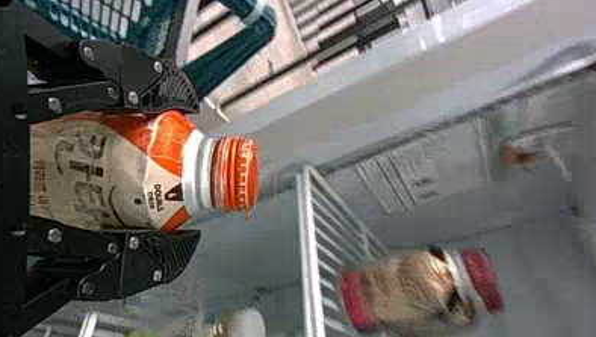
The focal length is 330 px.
(1) does the bottle located at (x=106, y=170) sit further than 9 cm away from the lens
Reply YES or NO.
Solution: YES
(2) Please report the distance between the lens and pixel (x=487, y=274).
Solution: ~26.2 cm
(3) What's the range from the camera to pixel (x=575, y=147)?
Solution: ~37.0 cm
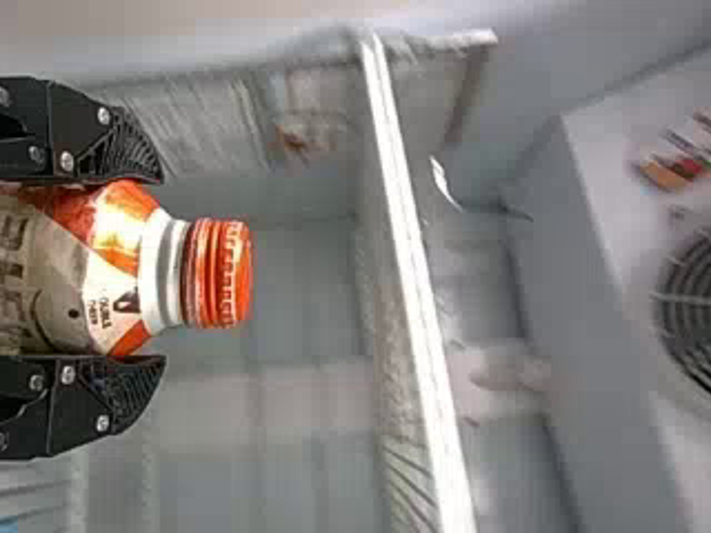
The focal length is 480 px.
(4) does pixel (x=56, y=56) sit further than 45 cm away from the lens
Reply YES or NO.
Solution: NO
(5) Please report the distance between the lens and the bottle located at (x=123, y=272).
Solution: ~14.5 cm
(6) What's the range from the camera to pixel (x=487, y=245)?
Solution: ~65.6 cm
